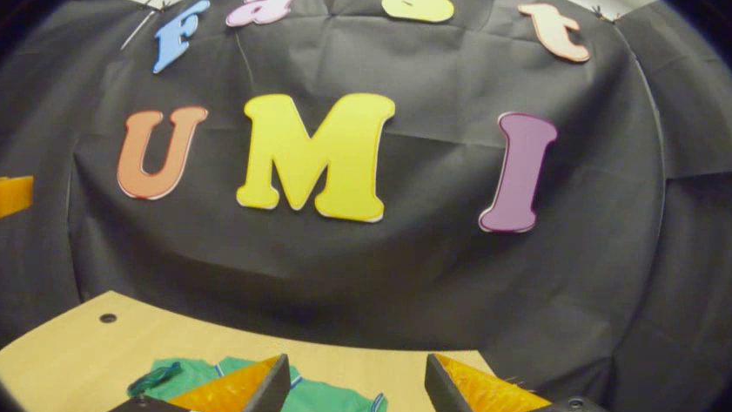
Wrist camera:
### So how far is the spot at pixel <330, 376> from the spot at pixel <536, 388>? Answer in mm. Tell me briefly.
Around 543 mm.

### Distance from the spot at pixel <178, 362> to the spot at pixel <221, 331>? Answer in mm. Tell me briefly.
Estimated: 188 mm.

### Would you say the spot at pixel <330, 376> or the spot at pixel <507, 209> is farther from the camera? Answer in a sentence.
The spot at pixel <507, 209> is farther.

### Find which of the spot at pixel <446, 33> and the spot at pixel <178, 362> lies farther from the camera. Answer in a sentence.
The spot at pixel <446, 33> is more distant.

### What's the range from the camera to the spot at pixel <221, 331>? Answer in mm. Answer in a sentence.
I'd estimate 554 mm.

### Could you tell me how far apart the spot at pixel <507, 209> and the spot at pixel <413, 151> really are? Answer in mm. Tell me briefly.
Around 258 mm.

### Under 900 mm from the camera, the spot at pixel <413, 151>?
Yes

